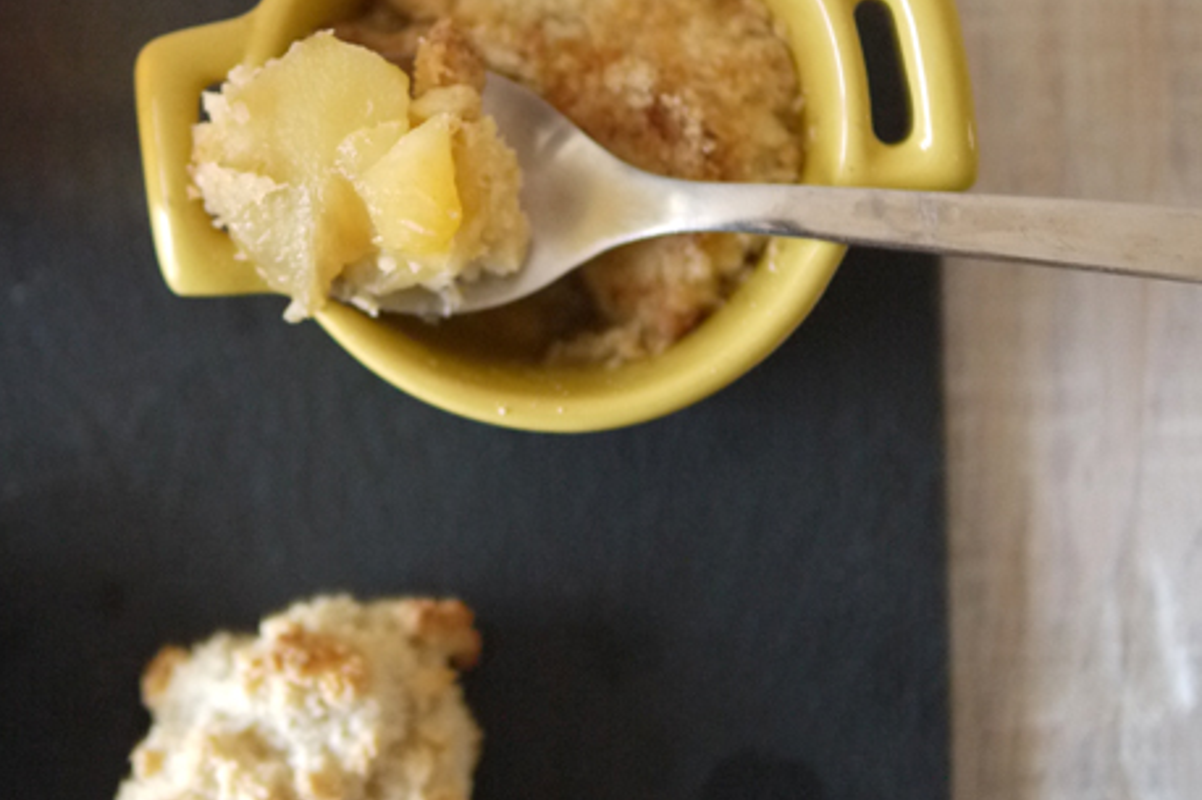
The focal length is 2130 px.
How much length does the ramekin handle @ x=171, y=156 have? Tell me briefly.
0.034 m.
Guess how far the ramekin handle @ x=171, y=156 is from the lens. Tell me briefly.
Depth: 0.274 m.
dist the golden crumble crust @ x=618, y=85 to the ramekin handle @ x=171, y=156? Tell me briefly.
Just about 0.060 m.
